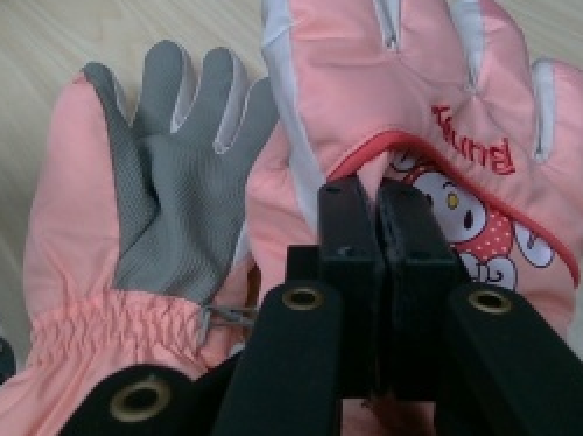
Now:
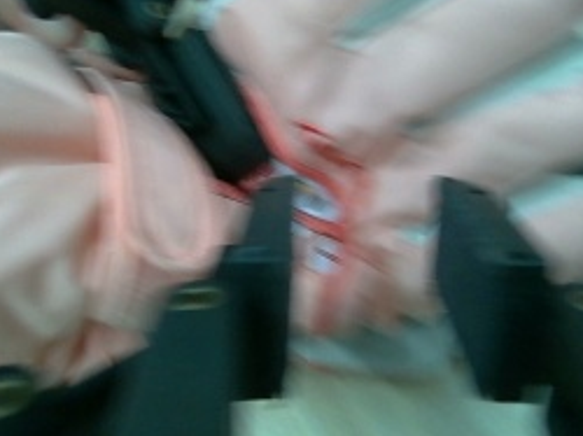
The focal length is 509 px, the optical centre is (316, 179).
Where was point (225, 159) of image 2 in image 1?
moved
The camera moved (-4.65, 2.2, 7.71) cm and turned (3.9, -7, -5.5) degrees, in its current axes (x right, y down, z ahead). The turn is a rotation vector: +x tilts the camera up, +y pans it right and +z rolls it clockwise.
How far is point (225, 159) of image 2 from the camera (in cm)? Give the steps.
In image 1: it moved, so can't triangulate
Depth ≈ 13.5 cm
